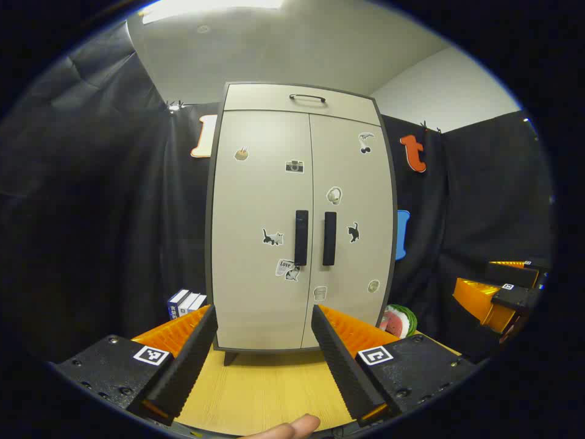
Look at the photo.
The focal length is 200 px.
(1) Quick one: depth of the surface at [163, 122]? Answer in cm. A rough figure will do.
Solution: The surface at [163, 122] sits about 77 centimeters away.
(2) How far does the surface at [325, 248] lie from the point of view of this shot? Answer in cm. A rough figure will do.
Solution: Approximately 46 centimeters.
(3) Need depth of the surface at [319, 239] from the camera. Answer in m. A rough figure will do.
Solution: It's about 0.49 meters away.
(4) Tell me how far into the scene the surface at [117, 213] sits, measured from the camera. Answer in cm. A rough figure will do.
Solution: 50 centimeters or so.
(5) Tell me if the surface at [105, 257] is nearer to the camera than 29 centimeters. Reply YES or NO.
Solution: NO
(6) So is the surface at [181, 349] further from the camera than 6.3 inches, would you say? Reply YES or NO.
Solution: NO
